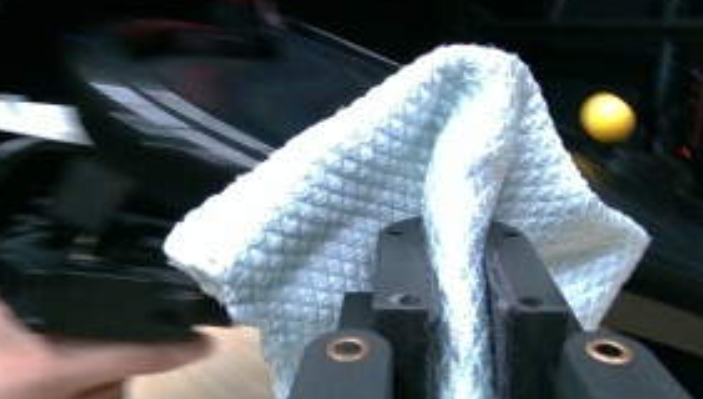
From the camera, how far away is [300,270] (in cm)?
9.7

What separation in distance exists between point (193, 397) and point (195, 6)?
2.673 feet

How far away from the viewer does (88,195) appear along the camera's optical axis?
22.6 centimetres

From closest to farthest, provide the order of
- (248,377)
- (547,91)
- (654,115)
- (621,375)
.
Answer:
1. (621,375)
2. (248,377)
3. (547,91)
4. (654,115)

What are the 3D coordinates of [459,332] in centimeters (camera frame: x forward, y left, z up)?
(8.2, -1.7, -2.1)

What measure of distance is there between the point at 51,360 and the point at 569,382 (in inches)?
8.74

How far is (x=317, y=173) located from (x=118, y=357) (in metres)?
0.18

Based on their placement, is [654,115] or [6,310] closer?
[6,310]

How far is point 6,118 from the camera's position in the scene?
0.21 m

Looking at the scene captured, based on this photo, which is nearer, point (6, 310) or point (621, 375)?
point (621, 375)

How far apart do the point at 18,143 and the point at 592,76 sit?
130.9 centimetres

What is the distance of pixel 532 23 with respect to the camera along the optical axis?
123.8 cm

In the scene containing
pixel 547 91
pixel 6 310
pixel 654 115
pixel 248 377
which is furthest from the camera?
pixel 654 115

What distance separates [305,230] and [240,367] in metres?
0.31

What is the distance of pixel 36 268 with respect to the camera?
0.21 m

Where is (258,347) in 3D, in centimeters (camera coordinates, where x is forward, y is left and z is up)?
(39.5, 6.7, -10.8)

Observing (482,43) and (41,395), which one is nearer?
(41,395)

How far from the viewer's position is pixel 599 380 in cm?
6.0

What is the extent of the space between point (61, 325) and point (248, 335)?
0.20 m

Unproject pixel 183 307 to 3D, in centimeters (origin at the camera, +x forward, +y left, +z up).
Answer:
(22.7, 6.9, -4.5)

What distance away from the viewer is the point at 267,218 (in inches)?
3.64

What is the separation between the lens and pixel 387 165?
9.8 cm

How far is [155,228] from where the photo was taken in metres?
0.27
